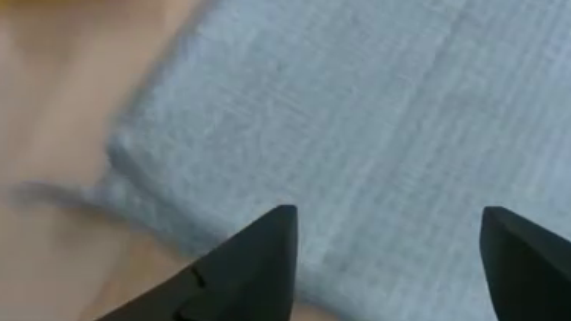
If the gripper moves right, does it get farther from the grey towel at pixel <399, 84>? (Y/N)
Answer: N
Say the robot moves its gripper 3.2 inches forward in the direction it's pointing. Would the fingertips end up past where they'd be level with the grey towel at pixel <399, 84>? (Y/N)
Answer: N
